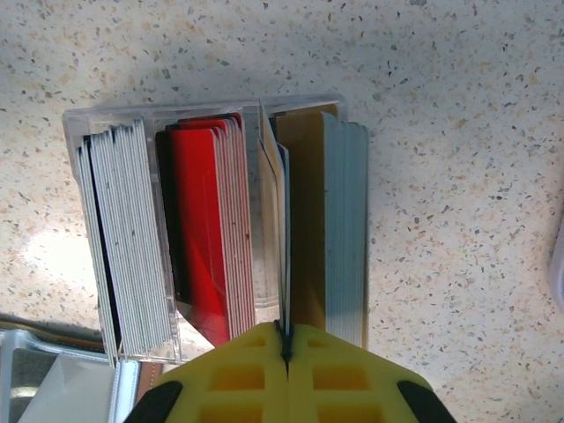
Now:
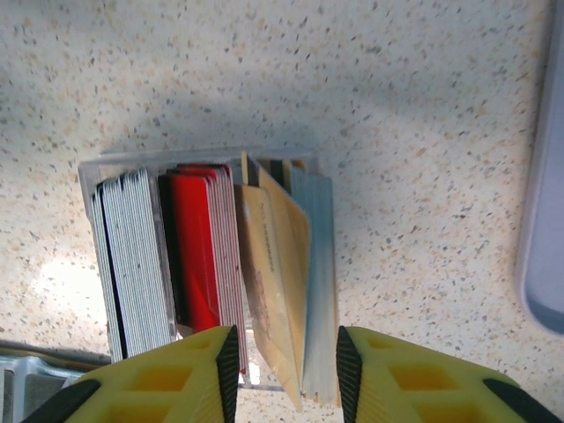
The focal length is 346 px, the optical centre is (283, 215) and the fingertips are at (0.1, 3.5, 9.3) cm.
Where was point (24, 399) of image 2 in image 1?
[11, 375]
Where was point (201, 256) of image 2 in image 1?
[205, 222]
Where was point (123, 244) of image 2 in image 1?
[115, 207]
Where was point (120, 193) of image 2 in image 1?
[111, 147]
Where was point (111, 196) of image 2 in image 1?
[100, 149]
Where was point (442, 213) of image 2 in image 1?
[478, 193]
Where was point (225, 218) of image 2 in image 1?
[234, 178]
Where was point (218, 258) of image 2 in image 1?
[225, 225]
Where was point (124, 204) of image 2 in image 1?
[116, 161]
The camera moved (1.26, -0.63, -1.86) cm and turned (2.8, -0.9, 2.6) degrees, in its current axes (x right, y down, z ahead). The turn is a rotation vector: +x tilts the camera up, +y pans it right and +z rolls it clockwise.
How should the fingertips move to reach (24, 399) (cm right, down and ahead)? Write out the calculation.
Match in image 1: (11, 375)
Lens distortion: small
With the camera's turn undone = (11, 375) rotated by (-2.8, 0.9, -2.6) degrees = (21, 406)
Shift in y = 406 - 399 = 7 px, too small to triangulate
Depth by eye ≈ 20.7 cm
Right of the camera ≈ -15.7 cm
Down from the camera ≈ 11.2 cm
From the fingertips = (right, down, depth) - fingertips = (-15.7, 11.2, 20.7) - (0.1, 3.5, 9.3) = (-15.8, 7.7, 11.4) cm
Is that point where the fingertips would close? no
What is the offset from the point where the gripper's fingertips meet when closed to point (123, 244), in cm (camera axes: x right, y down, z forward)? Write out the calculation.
Match in image 1: (115, 207)
Lens distortion: small
With the camera's turn undone = (115, 207) rotated by (-2.8, 0.9, -2.6) degrees = (122, 231)
Shift in y = 231 - 244 = -13 px
Pixels from centre = 231 - 215 = 16 px
Depth = (focal length × move down - pixels from centre × move ahead) / shift = (346 × (-0.63) - 16 × (-1.86)) / (-13) = (-217.98 - (-29.76)) / (-13) = -188.22 / (-13) = 14.5 cm
Right of the camera = (x - centre x) × depth / focal length = (123 - 283) × 14.5 / 346 = -6.7 cm
Down from the camera = (y - centre y) × depth / focal length = (244 - 215) × 14.5 / 346 = 1.2 cm
From the fingertips = (right, down, depth) - fingertips = (-6.7, 1.2, 14.5) - (0.1, 3.5, 9.3) = (-6.8, -2.3, 5.2) cm
Is that point where the fingertips would close? no
